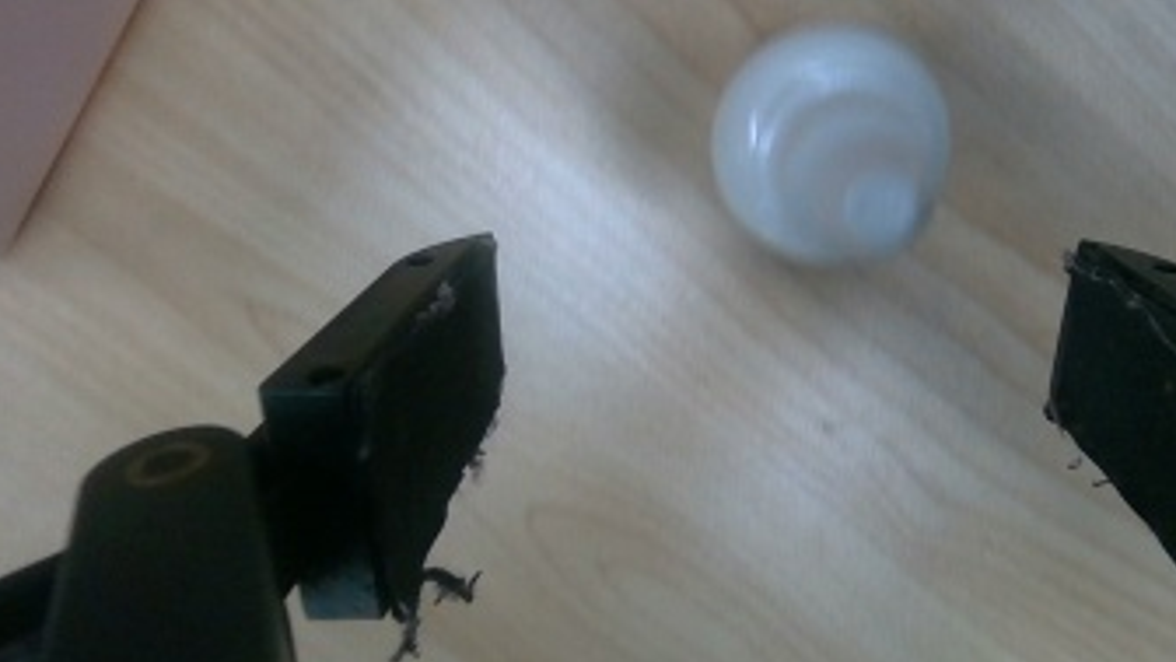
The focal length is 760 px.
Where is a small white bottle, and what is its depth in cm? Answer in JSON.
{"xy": [834, 145], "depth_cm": 14.5}
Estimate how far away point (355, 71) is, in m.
0.15
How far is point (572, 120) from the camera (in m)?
0.15
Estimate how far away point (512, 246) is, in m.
0.15
